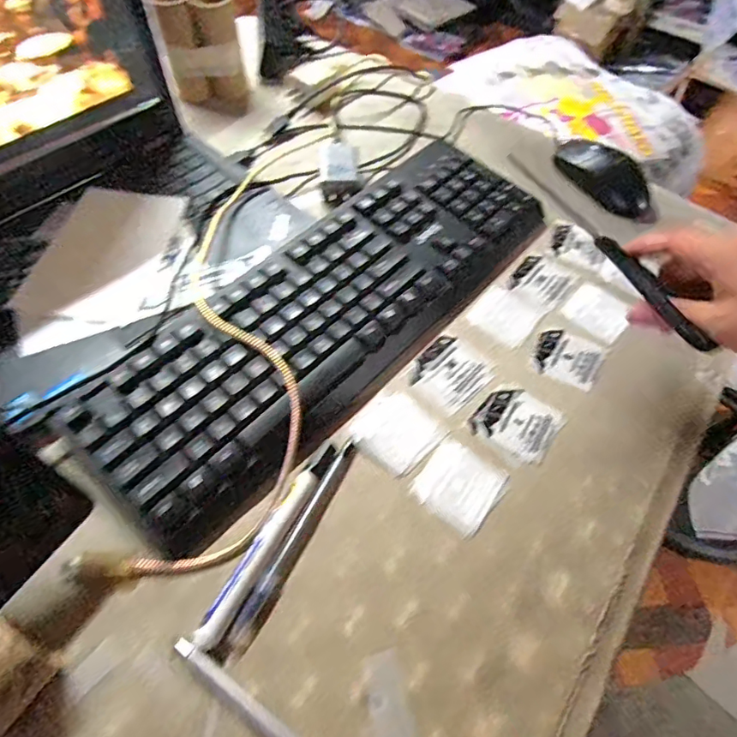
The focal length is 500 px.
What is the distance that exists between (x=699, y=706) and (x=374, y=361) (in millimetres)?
1028

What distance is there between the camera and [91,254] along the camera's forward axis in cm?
44.3

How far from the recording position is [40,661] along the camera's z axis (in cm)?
26.1

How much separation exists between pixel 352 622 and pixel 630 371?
0.931 feet

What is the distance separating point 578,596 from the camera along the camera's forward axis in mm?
307

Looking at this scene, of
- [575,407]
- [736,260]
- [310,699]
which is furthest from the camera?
[575,407]

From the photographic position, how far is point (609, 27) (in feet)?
6.606

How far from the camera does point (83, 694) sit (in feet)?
0.883

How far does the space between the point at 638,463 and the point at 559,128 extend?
578 millimetres

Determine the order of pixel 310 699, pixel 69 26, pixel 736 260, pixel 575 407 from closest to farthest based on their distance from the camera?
pixel 310 699 < pixel 736 260 < pixel 575 407 < pixel 69 26

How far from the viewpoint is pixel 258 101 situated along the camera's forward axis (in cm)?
61.2

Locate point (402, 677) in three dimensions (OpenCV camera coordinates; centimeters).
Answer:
(1.9, 17.5, 28.3)

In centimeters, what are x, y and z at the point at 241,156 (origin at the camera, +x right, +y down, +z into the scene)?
(-13.4, -22.4, 52.9)

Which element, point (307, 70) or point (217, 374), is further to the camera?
point (307, 70)

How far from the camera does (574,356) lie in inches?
16.23

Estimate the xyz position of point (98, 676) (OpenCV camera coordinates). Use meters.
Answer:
(-0.148, 0.169, 0.275)

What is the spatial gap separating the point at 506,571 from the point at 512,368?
157 mm

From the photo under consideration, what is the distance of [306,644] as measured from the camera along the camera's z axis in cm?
28.9

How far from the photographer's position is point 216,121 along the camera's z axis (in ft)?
1.950

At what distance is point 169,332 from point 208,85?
0.370 m

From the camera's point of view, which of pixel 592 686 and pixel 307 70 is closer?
pixel 592 686

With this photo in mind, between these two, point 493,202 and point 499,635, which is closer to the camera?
point 499,635

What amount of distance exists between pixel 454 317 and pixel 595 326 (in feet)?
0.404
